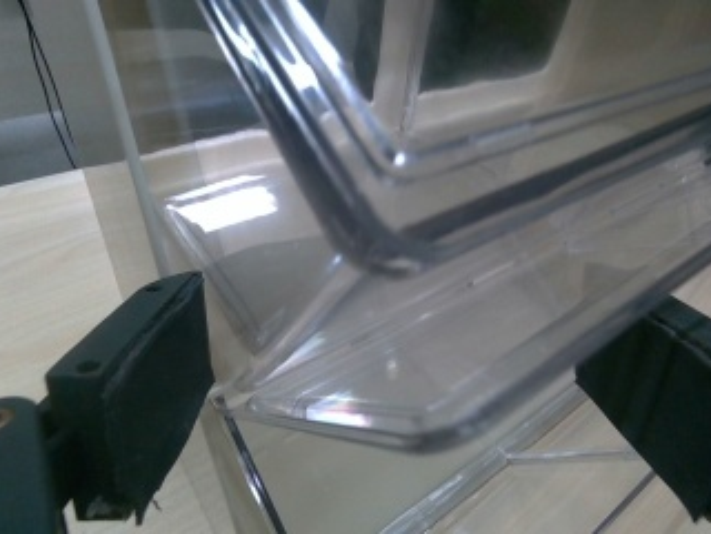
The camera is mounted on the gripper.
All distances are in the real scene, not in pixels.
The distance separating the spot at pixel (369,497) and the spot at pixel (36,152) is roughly 1.40 metres.
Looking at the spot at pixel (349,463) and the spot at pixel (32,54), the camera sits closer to the spot at pixel (349,463).
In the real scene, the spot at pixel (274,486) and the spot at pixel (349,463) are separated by 0.04 metres, point to point.
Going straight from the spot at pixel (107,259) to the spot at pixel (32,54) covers 1.15 metres.
